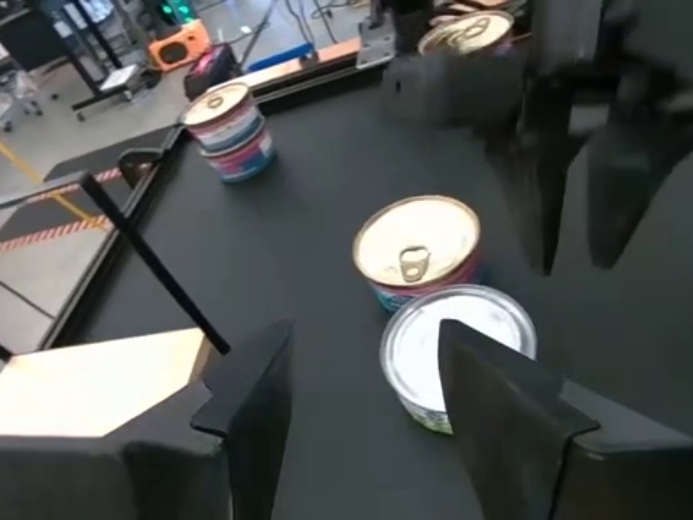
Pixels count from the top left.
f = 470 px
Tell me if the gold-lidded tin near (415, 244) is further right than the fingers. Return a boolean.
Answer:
True
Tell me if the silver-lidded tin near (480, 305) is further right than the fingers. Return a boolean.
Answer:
True
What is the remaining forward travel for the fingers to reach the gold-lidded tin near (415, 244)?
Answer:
210 mm from the fingertips.
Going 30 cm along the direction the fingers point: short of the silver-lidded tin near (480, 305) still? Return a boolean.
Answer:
False
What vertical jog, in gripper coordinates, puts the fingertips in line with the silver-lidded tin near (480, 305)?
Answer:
You'd move 62 mm down.
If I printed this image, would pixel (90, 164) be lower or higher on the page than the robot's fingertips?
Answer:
In the image, pixel (90, 164) appears higher than the robot's fingertips.
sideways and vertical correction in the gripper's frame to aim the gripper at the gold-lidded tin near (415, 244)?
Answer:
Shift 51 mm right and 41 mm down.
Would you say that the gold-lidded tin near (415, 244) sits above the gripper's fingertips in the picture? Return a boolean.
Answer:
True.
